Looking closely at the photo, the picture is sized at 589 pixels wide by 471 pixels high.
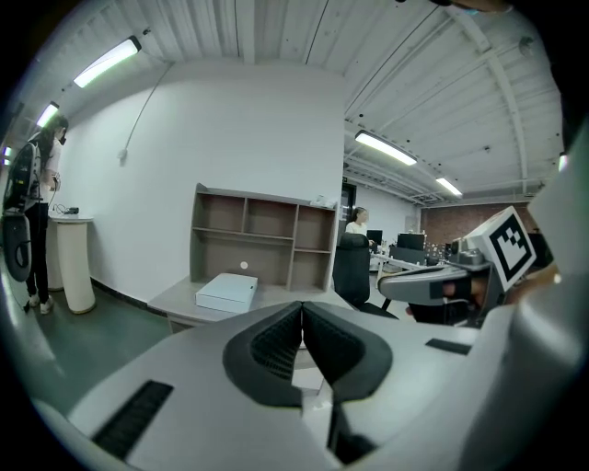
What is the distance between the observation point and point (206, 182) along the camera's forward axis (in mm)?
841

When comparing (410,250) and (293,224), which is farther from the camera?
(410,250)

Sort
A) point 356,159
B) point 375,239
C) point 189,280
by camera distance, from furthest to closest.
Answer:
1. point 375,239
2. point 356,159
3. point 189,280

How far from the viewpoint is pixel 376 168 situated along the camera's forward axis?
9.673ft

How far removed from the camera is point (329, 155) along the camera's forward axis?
3.277 feet

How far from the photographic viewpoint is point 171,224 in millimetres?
802

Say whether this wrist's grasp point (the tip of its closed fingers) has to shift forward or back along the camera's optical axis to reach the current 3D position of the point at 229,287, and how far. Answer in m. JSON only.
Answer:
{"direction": "forward", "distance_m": 0.549}

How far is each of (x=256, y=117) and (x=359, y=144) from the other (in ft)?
7.106

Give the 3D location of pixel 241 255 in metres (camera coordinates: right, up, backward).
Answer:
(-0.377, -0.138, -0.905)

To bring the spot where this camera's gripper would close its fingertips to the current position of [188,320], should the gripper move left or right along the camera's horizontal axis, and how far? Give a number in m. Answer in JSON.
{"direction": "left", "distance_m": 0.466}

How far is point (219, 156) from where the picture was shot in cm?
84.6

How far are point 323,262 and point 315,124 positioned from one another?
111.4cm

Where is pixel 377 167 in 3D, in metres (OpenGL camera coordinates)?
(1.944, 1.620, -2.873)

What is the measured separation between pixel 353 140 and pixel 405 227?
3.949 meters

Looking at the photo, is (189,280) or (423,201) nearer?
(189,280)

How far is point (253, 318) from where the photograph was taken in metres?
0.079

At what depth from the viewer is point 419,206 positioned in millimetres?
4508

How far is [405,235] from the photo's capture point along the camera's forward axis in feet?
7.732

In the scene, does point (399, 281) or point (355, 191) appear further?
point (355, 191)

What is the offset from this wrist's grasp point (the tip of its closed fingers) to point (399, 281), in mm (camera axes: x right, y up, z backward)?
(99, 5, -11)

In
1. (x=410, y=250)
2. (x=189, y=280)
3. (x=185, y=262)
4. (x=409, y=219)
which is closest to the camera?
(x=189, y=280)

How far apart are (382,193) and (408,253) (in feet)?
8.814

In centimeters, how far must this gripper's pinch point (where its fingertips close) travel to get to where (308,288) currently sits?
89.1

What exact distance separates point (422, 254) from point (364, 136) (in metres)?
2.112

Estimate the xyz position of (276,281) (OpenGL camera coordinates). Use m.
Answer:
(-0.145, -0.330, -0.961)

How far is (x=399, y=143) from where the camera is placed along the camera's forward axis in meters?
1.967

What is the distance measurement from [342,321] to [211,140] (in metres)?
1.263
